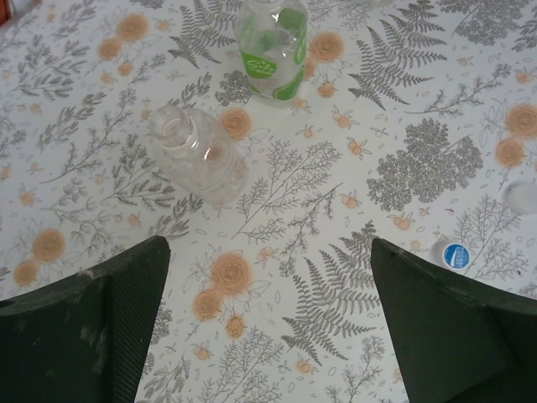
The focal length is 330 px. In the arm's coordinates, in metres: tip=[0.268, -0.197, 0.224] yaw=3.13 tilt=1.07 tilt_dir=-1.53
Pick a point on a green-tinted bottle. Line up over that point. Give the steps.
Green-tinted bottle: pixel (273, 46)
Going straight down, the gripper lands at: (287, 258)
Offset right in the picture ≈ -0.006 m
Offset up in the picture ≈ 0.177 m
Picture right, in the arm's axes = (cos(yaw), sin(yaw)) = (cos(3.13), sin(3.13)) = (-1.000, 0.012)
Picture up, in the arm's axes = (-sin(yaw), cos(yaw)) = (-0.012, -1.000)
Move = offset right × picture right + offset up × picture up = -0.006 × (-1.000, 0.012) + 0.177 × (-0.012, -1.000) = (0.004, -0.177) m
New position = tip + move = (0.268, -0.197) + (0.004, -0.177) = (0.272, -0.374) m
Distance to move = √(0.004² + (-0.177)²) = 0.177 m
Lined up before moving (within 0.02 m)? 0.177 ≥ 0.02, so no
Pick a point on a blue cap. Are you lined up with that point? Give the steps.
Blue cap: pixel (453, 255)
Going straight down, the gripper lands at: (287, 258)
Offset right in the picture ≈ 0.169 m
Offset up in the picture ≈ 0.002 m
Picture right, in the arm's axes = (cos(yaw), sin(yaw)) = (cos(3.13), sin(3.13)) = (-1.000, 0.012)
Picture up, in the arm's axes = (-sin(yaw), cos(yaw)) = (-0.012, -1.000)
Move = offset right × picture right + offset up × picture up = 0.169 × (-1.000, 0.012) + 0.002 × (-0.012, -1.000) = (-0.169, 0.000) m
New position = tip + move = (0.268, -0.197) + (-0.169, 0.000) = (0.099, -0.197) m
Distance to move = √((-0.169)² + 0.000²) = 0.169 m
Lined up (within 0.02 m)? 0.169 ≥ 0.02, so no
